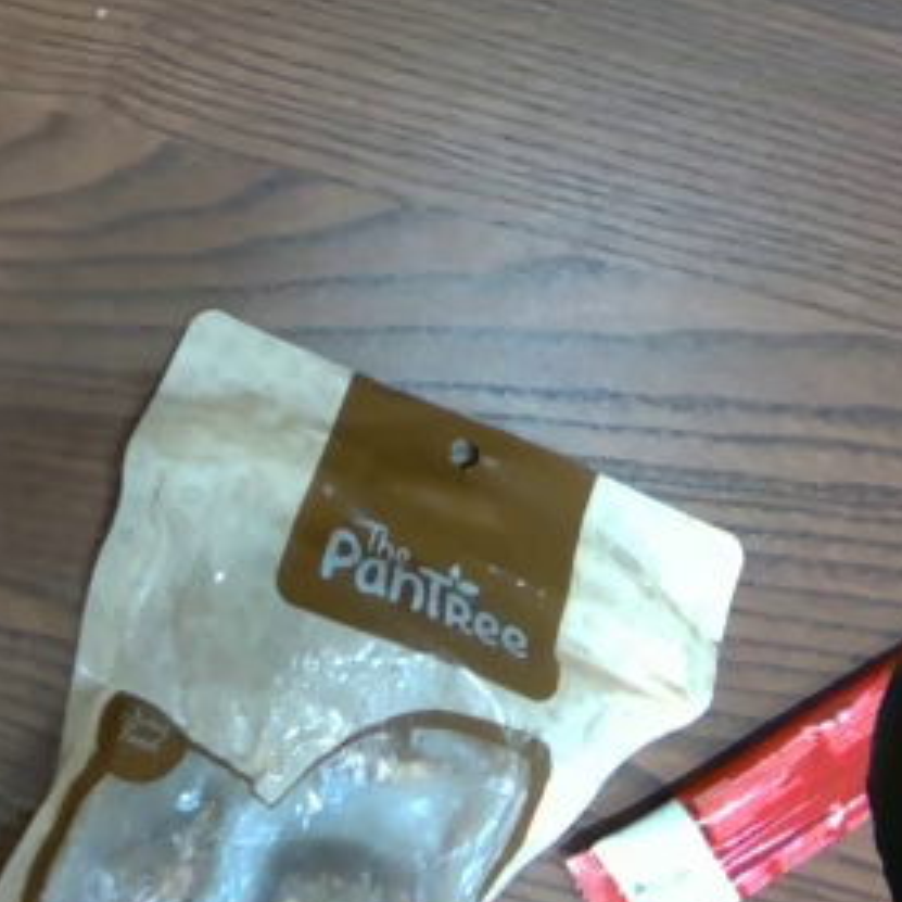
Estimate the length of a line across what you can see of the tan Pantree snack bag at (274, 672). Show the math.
Physical span ≈ 13.5 cm
Edges: (87, 613), (606, 777)
Apparent span = √((606 - 87)² + (777 - 613)²) = 544 px
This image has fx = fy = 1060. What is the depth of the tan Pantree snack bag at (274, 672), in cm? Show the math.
Depth = focal length · physical span / apparent span = 1060 · 13.5 / 544 = 26.3 cm
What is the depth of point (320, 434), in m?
0.267
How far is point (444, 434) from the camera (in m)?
0.275
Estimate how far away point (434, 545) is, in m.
0.257
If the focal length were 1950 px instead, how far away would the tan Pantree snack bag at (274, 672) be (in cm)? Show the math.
Depth = focal length · physical span / apparent span = 1950 · 13.5 / 544 = 48.4 cm
